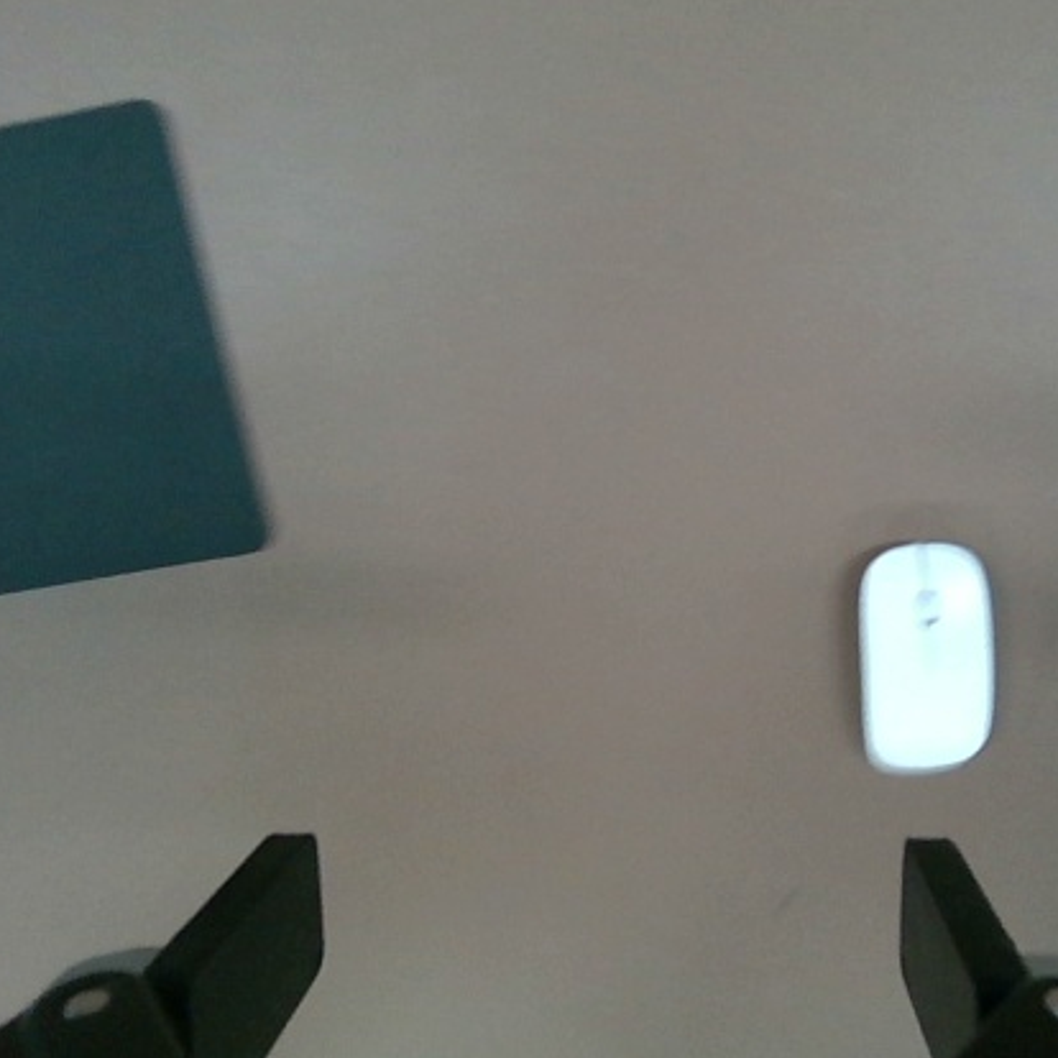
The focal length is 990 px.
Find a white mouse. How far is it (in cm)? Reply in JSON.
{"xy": [923, 601], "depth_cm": 44.9}
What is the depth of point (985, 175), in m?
0.43
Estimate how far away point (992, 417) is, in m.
0.45
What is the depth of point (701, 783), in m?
0.49
